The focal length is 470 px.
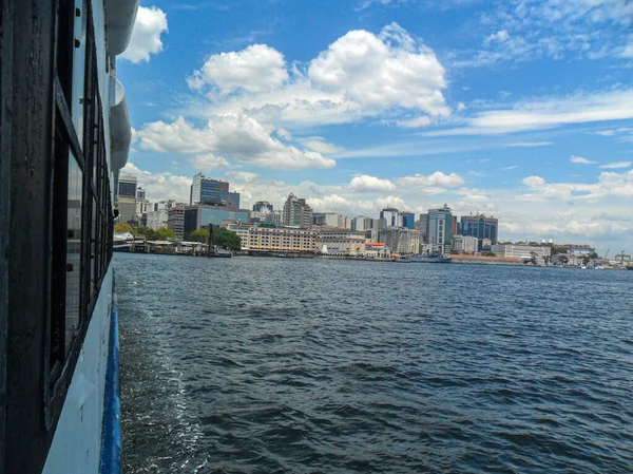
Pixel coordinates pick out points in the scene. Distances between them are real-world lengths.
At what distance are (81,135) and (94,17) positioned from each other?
1924 mm

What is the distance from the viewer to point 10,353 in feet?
2.84

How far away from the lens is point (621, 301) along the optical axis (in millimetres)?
52750

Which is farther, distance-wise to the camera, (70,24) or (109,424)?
(109,424)

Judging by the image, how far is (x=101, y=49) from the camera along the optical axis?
5797 mm

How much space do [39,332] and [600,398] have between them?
16378 mm

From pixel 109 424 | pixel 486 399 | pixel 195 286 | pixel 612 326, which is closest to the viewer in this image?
pixel 109 424

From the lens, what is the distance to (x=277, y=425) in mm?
10156

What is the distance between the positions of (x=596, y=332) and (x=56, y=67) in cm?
3158

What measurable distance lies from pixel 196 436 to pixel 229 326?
487 inches

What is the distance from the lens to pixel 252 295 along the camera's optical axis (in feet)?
120

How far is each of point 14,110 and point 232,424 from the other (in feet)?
33.4

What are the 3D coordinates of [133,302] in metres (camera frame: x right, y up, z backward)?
(-10.85, -3.88, -27.97)

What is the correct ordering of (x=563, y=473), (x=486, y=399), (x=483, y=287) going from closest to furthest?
1. (x=563, y=473)
2. (x=486, y=399)
3. (x=483, y=287)

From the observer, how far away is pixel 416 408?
1169cm

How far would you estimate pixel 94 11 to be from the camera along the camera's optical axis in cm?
356

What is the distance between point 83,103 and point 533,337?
25.4m

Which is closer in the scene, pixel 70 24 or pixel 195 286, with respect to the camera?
pixel 70 24

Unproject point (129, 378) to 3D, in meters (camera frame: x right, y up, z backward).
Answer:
(-4.95, -3.74, -12.48)

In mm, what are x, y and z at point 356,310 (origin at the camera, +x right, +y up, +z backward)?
(2493, -4653, -29734)

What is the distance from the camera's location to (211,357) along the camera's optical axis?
1541cm

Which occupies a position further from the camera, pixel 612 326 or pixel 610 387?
pixel 612 326

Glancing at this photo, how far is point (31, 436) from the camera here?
101 cm
